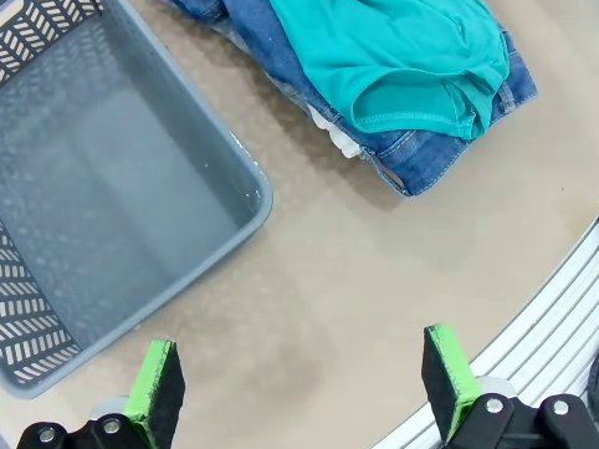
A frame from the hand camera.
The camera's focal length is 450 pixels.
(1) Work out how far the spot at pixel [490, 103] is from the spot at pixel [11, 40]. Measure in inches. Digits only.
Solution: 17.0
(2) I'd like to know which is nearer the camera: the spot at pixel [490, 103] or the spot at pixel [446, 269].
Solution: spot at pixel [490, 103]
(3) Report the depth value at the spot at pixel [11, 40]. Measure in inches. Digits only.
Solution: 13.4
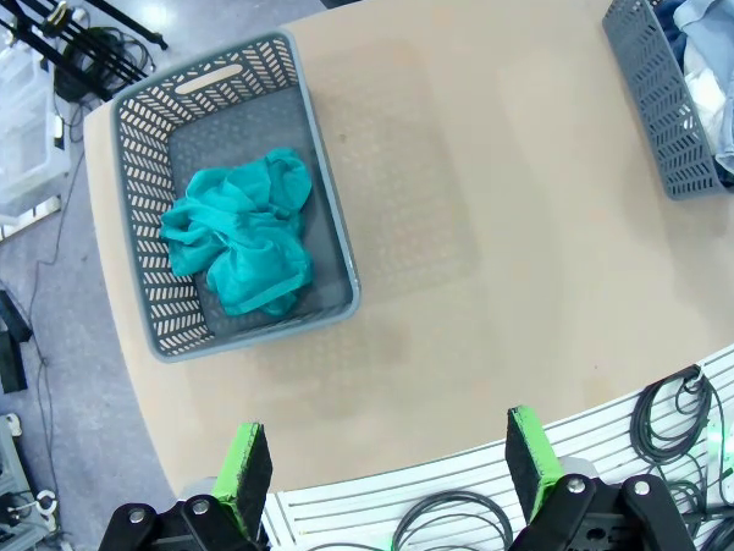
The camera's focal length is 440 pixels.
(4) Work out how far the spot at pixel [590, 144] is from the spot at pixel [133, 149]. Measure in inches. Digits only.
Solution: 21.8
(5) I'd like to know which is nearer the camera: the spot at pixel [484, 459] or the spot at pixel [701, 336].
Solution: spot at pixel [701, 336]
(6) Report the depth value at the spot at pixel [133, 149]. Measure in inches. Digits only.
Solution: 17.7
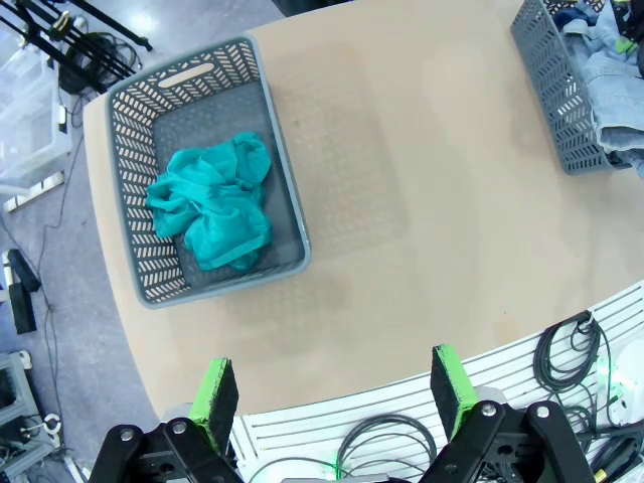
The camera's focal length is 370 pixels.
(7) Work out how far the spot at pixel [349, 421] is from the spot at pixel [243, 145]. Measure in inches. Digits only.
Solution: 21.5
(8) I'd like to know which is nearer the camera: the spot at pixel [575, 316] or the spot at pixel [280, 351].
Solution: spot at pixel [280, 351]
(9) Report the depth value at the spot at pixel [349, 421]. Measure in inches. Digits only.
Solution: 26.1
